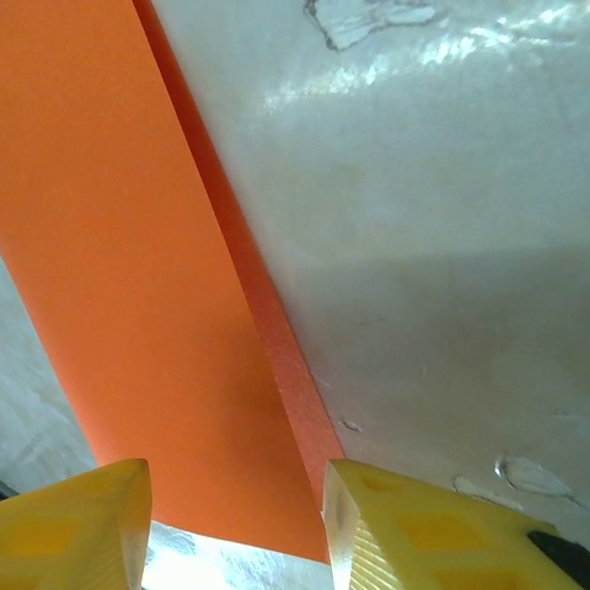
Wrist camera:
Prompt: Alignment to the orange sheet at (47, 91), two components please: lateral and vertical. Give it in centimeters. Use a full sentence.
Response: You point straight at the orange sheet at (47, 91) after moving 4.3 cm to the left and 6.8 cm up.

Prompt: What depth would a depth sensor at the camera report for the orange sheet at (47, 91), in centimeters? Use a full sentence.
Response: By my estimate, the orange sheet at (47, 91) is 10.8 cm from the camera.

